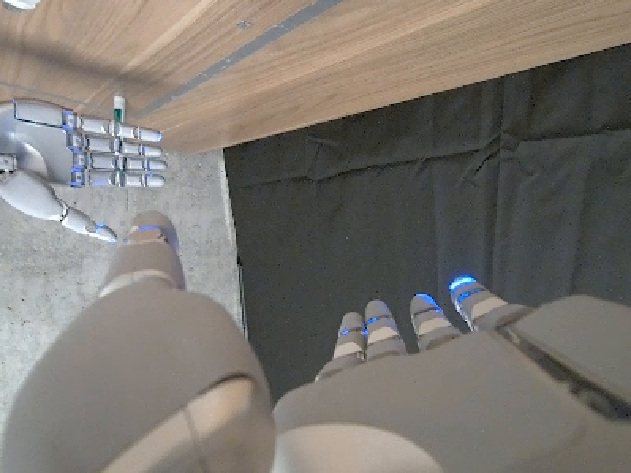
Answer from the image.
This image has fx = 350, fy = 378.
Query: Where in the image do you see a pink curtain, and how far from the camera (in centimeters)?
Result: Not in this picture
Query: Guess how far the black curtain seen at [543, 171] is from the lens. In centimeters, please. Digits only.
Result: 52.5
